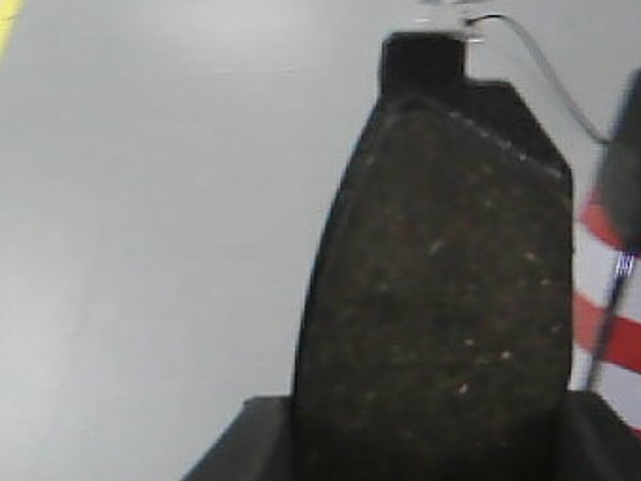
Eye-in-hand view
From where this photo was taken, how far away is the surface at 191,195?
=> About 1684 mm from the camera.
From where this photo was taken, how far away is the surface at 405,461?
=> About 126 mm from the camera.
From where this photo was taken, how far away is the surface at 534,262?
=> About 127 mm from the camera.
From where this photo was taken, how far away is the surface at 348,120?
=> About 1807 mm from the camera.
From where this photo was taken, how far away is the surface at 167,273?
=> About 1555 mm from the camera.
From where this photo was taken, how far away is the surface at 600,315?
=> About 872 mm from the camera.
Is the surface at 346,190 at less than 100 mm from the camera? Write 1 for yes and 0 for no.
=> 0
